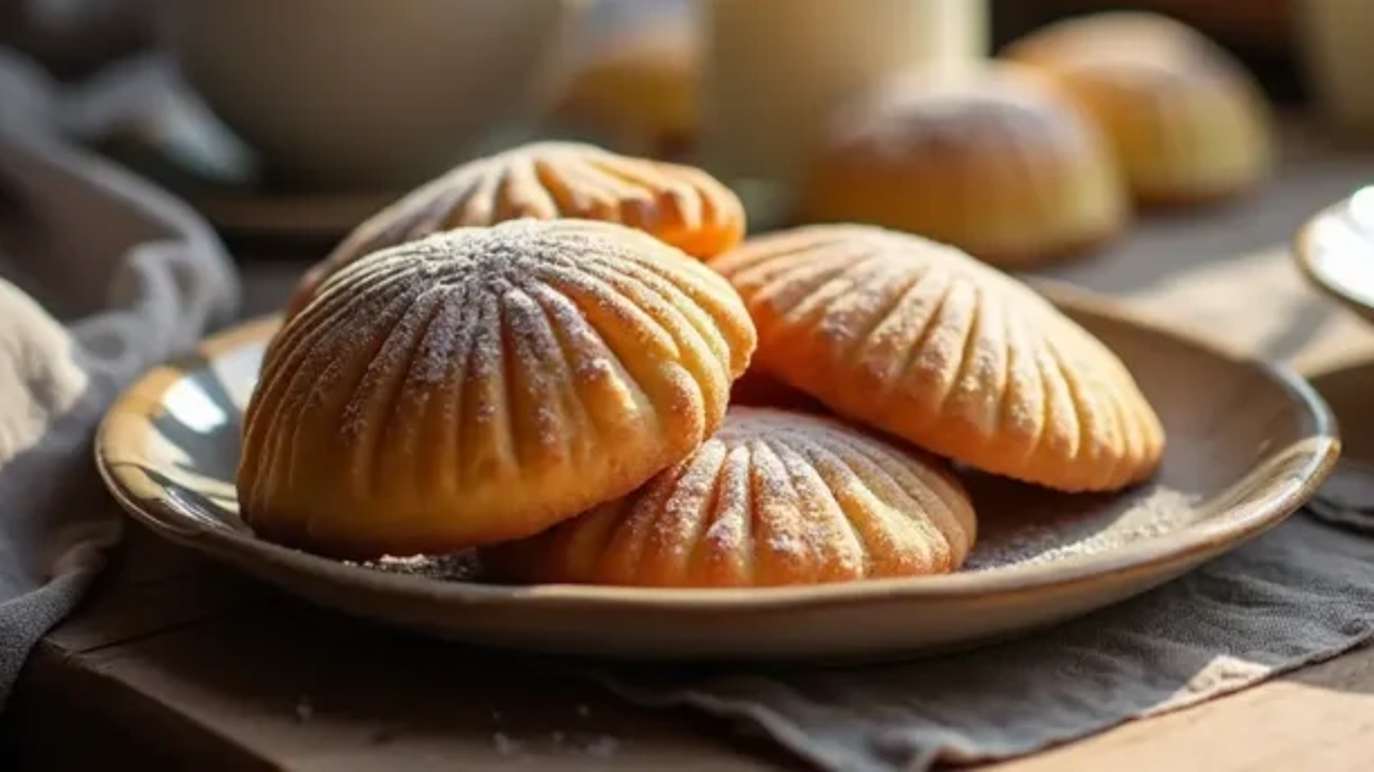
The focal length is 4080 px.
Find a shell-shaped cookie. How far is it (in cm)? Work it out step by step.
Pixel: (483, 389)
Edge pixels: (241, 463), (742, 306)
Size in the image = √((742 - 241)² + (463 - 306)²) = 525 px
True size ≈ 9.1 cm
Depth = focal length × true size / size in the image = 4080 × 9.1 / 525 = 70.7 cm
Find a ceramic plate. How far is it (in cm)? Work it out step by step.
Pixel: (1000, 591)
Edge pixels: (126, 508), (1312, 490)
Size in the image = √((1312 - 126)² + (508 - 490)²) = 1186 px
True size ≈ 21.3 cm
Depth = focal length × true size / size in the image = 4080 × 21.3 / 1186 = 73.3 cm
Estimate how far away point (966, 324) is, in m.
0.749
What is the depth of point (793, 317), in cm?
74.8
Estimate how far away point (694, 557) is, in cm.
70.0
